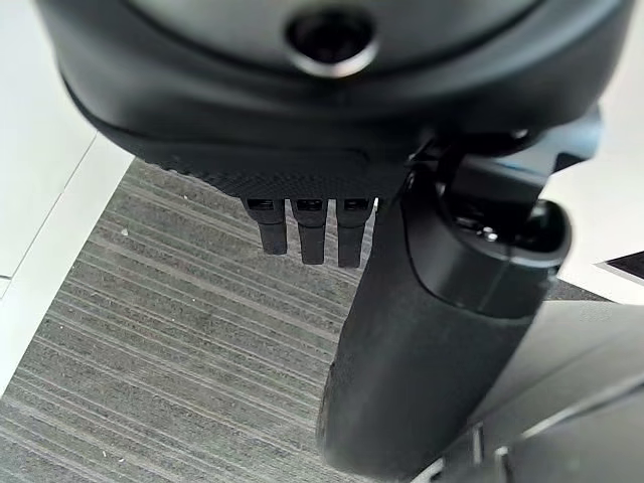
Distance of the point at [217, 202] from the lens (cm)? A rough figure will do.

around 56 cm

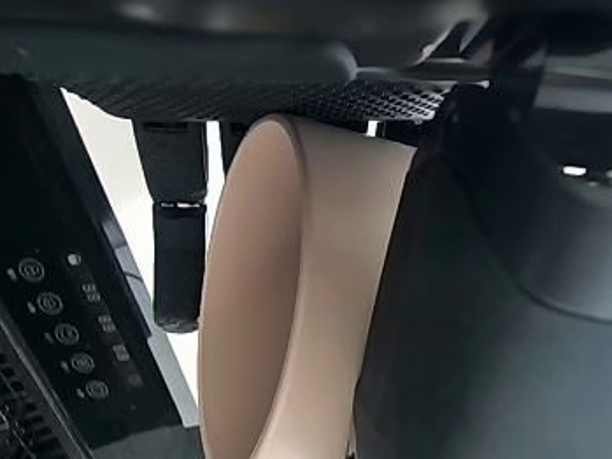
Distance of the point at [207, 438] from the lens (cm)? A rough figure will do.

around 15 cm

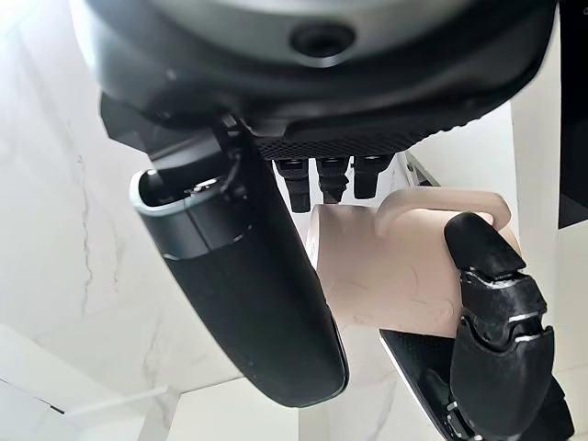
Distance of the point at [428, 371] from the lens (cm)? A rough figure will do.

around 17 cm

